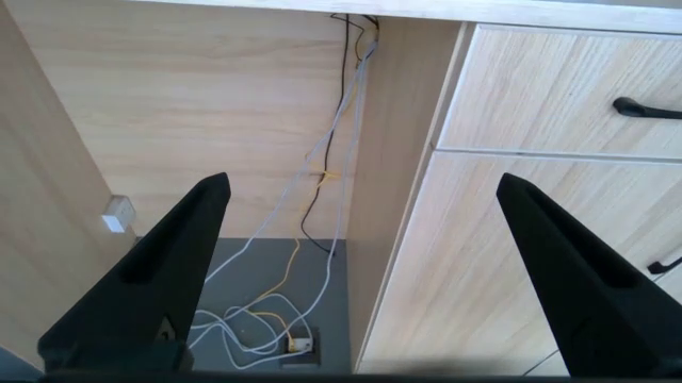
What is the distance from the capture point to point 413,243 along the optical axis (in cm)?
51.2

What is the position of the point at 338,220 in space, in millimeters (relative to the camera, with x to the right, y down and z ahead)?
(-5, 51, 1206)

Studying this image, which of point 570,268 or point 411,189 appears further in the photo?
point 411,189

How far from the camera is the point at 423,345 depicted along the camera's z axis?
774 mm

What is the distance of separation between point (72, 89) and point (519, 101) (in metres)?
0.973

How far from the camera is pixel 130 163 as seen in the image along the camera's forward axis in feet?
3.351

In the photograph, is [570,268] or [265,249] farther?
[265,249]

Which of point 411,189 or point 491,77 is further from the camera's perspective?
point 411,189

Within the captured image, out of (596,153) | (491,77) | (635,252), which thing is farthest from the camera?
(635,252)

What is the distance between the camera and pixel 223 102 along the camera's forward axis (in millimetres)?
873

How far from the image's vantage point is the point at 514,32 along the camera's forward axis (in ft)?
0.984

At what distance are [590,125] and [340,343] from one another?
89.9cm

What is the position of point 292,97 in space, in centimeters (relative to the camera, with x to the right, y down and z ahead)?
(-11.6, -26.6, 86.0)

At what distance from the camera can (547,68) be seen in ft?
1.068

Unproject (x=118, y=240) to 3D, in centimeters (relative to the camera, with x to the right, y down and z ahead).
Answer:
(-70.2, 10.9, 112.1)

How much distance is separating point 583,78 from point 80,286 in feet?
3.935

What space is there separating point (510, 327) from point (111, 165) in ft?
3.676

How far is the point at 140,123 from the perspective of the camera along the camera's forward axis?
3.016 feet

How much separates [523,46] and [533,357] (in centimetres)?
78.3

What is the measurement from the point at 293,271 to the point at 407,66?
0.863m

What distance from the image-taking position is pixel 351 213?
44.41 inches

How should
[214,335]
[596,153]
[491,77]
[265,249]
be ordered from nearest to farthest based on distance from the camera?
[491,77]
[596,153]
[214,335]
[265,249]

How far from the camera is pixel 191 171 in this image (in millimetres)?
1046
